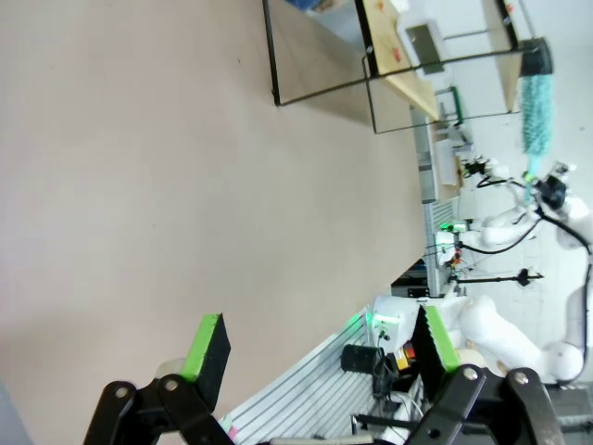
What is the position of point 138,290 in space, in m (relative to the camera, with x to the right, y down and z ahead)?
(-0.143, 0.057, 0.278)

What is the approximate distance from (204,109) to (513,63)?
0.397 m

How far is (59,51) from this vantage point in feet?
0.688

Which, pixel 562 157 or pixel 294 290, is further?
pixel 562 157

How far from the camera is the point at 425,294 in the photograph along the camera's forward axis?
209.8cm

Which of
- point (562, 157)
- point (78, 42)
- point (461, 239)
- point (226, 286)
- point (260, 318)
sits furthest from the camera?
point (562, 157)

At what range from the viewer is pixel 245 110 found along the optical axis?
1.353 feet

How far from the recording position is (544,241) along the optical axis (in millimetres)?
2688

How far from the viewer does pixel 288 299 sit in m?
0.465

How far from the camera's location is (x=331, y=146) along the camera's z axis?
23.50 inches

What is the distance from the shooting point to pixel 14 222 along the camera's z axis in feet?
0.614

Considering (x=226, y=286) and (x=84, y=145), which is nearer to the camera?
(x=84, y=145)

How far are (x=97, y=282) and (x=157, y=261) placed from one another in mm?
64

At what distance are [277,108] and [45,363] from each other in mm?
430

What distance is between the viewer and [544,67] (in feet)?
1.549

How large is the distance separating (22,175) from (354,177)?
585 mm

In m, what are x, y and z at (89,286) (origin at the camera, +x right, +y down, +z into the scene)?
(-0.172, 0.049, 0.239)

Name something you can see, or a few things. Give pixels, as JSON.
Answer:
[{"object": "shelf", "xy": [408, 65]}]
